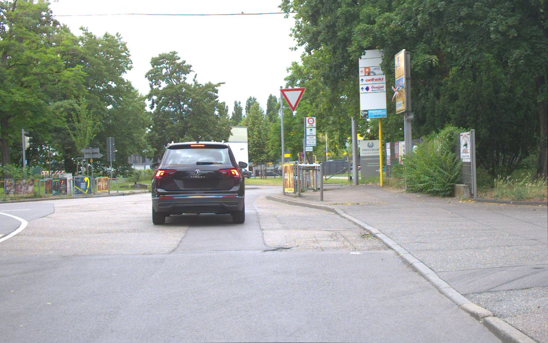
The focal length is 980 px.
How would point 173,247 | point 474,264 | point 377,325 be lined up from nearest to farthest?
1. point 377,325
2. point 474,264
3. point 173,247

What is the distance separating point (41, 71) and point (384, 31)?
29.2 meters

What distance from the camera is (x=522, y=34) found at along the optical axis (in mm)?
21779

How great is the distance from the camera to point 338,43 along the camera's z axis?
40583mm

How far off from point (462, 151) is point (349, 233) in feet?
28.7

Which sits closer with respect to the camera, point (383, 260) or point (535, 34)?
point (383, 260)

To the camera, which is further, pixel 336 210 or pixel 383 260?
pixel 336 210

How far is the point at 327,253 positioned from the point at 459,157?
454 inches

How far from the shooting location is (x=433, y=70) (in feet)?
122

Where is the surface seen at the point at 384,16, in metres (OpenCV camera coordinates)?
(3.81, -5.12, 33.23)

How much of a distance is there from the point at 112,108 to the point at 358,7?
40.3 metres

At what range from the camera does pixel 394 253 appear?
44.0 feet

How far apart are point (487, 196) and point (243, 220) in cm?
682

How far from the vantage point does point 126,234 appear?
17128mm

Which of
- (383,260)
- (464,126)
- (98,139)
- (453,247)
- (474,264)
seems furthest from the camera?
(98,139)

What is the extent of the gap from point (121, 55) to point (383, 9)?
45735 millimetres

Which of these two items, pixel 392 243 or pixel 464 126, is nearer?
pixel 392 243

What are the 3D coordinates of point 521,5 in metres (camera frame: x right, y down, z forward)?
(5.68, -3.67, 22.22)

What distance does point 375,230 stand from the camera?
56.5 feet

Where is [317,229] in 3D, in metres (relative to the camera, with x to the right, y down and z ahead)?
(0.82, 1.10, 17.79)

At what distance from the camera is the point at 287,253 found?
45.1 feet

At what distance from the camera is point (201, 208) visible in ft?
59.5

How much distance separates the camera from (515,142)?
1124 inches
